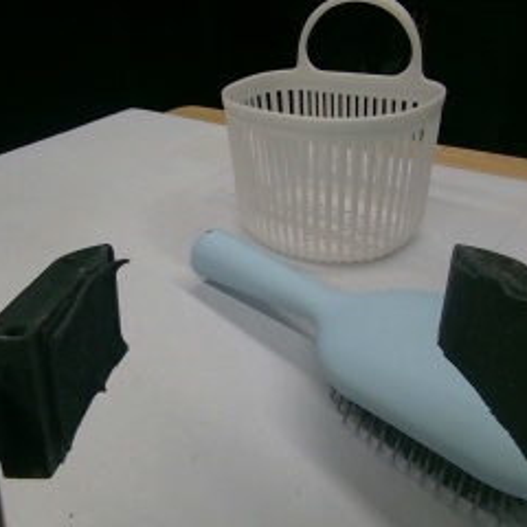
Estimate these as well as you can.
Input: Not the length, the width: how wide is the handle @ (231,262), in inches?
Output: Looks like 0.9 inches.
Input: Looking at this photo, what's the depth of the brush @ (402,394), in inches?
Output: About 6.4 inches.
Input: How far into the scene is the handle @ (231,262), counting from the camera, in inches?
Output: Estimated at 10.2 inches.
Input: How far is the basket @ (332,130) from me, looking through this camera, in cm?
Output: Somewhere near 23.7 centimeters.
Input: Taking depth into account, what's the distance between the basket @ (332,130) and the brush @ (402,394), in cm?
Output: It's about 13.4 centimeters.
